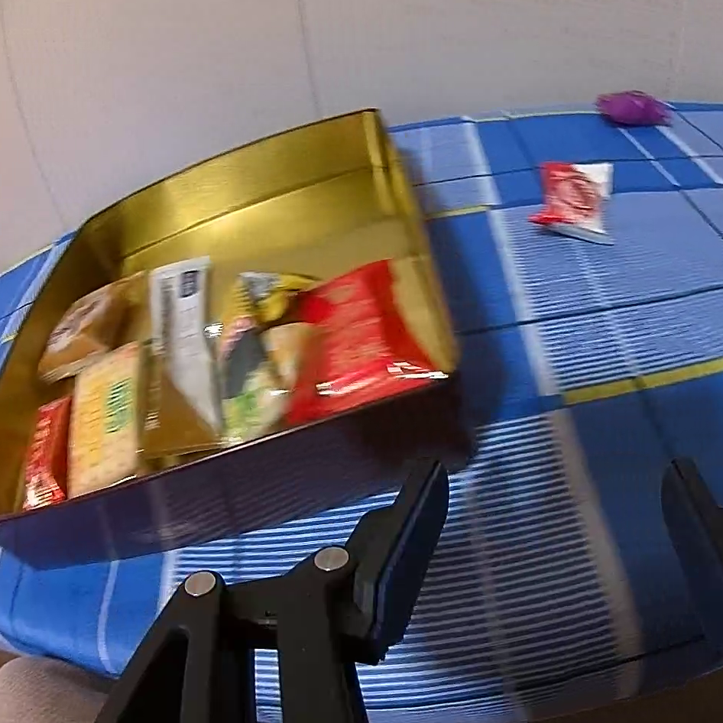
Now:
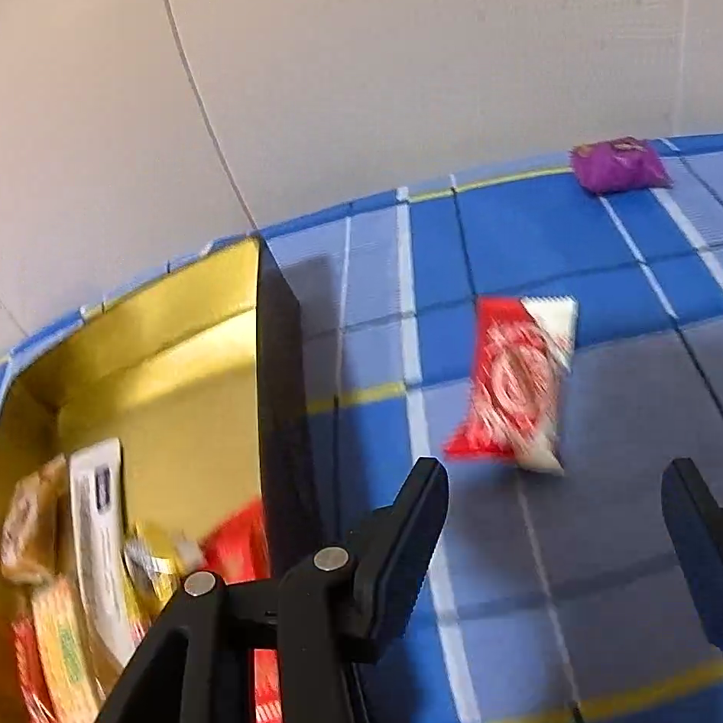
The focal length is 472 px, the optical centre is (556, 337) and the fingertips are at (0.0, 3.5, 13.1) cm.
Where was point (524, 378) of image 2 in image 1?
[582, 193]
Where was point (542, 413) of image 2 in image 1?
[594, 210]
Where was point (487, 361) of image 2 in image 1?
[556, 182]
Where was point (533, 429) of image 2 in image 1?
[589, 215]
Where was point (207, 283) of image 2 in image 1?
[321, 142]
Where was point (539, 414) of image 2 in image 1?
[592, 210]
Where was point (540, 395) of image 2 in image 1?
[592, 202]
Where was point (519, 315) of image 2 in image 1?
[572, 170]
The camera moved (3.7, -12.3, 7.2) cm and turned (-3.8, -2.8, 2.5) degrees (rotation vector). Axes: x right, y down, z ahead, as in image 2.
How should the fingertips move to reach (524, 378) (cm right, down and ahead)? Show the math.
In image 1: (582, 193)
Lens distortion: small
Without the rotation = (582, 193) rotated by (3.8, 2.8, -2.5) degrees = (599, 156)
Shift in y = 156 - 378 = -222 px
Pixels from centre = 156 - 337 = -181 px
Depth = (focal length × move down - pixels from centre × move ahead) / shift = (472 × (-12.3) - (-181) × 7.2) / (-222) = (-5805.6 - (-1303.2)) / (-222) = -4502.4 / (-222) = 20.3 cm
Right of the camera = (x - centre x) × depth / focal length = (524 - 556) × 20.3 / 472 = -1.4 cm
Down from the camera = (y - centre y) × depth / focal length = (378 - 337) × 20.3 / 472 = 1.8 cm
Offset = (right, down, depth) - fingertips = (-1.4, 1.8, 20.3) - (0.0, 3.5, 13.1) = (-1.4, -1.7, 7.2) cm
Between the fingers? no
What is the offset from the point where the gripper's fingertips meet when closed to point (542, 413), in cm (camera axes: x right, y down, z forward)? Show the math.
In image 1: (594, 210)
Lens distortion: small
Without the rotation = (594, 210) rotated by (3.8, 2.8, -2.5) degrees = (612, 173)
Shift in y = 173 - 413 = -240 px
Pixels from centre = 173 - 337 = -164 px
Depth = (focal length × move down - pixels from centre × move ahead) / shift = (472 × (-12.3) - (-164) × 7.2) / (-240) = (-5805.6 - (-1180.8)) / (-240) = -4624.8 / (-240) = 19.3 cm
Right of the camera = (x - centre x) × depth / focal length = (542 - 556) × 19.3 / 472 = -0.6 cm
Down from the camera = (y - centre y) × depth / focal length = (413 - 337) × 19.3 / 472 = 3.1 cm
Offset = (right, down, depth) - fingertips = (-0.6, 3.1, 19.3) - (0.0, 3.5, 13.1) = (-0.6, -0.4, 6.2) cm
Between the fingers? no
